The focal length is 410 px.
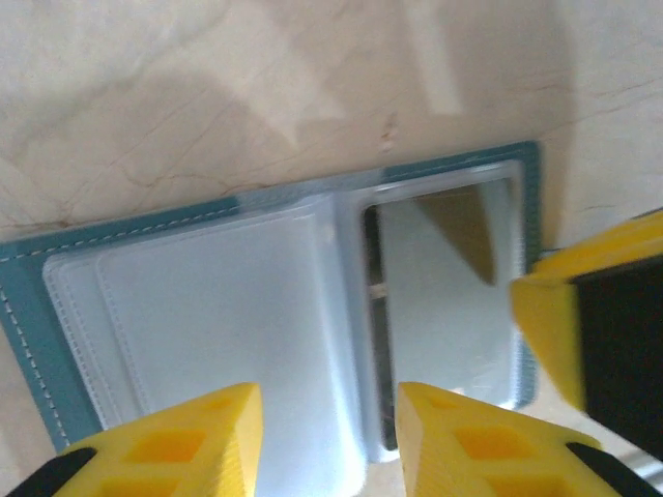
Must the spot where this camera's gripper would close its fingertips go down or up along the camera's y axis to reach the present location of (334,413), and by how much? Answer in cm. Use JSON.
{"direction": "down", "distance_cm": 2.0}

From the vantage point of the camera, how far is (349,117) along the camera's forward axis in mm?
114

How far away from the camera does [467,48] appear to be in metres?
0.119

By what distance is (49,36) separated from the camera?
0.089m

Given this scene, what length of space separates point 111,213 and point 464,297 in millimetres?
108

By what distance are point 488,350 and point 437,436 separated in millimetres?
87

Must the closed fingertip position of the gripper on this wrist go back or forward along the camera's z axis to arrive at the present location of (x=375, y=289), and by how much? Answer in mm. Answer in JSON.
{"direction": "forward", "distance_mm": 31}

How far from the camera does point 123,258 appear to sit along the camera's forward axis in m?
0.105

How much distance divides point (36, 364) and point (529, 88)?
165mm

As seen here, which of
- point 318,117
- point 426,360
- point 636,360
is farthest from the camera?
point 426,360

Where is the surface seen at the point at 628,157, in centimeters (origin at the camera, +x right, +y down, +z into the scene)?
(11.3, -3.4, 15.0)

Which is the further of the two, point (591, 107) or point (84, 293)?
point (591, 107)

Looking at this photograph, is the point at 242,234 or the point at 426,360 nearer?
the point at 242,234

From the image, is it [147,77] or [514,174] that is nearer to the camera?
[147,77]

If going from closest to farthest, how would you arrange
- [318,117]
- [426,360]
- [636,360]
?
[636,360], [318,117], [426,360]

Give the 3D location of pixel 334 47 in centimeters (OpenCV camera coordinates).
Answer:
(0.2, -5.4, 10.8)

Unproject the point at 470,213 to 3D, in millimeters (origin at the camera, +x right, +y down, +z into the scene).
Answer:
(47, -12, 131)

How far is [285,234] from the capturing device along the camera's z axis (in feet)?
0.382

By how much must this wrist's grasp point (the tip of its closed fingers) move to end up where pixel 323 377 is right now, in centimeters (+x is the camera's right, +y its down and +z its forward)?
(-0.1, 0.6, 3.8)

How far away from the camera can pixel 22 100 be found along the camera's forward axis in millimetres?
90

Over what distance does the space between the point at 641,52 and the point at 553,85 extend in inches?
1.50

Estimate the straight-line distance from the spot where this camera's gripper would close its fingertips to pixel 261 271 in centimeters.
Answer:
4.2

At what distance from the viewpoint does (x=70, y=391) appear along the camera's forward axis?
0.109 meters

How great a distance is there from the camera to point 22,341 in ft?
0.335

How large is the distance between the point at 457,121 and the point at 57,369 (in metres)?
0.133

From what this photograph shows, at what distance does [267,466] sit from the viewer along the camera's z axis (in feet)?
0.442

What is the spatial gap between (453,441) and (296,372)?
7.0 centimetres
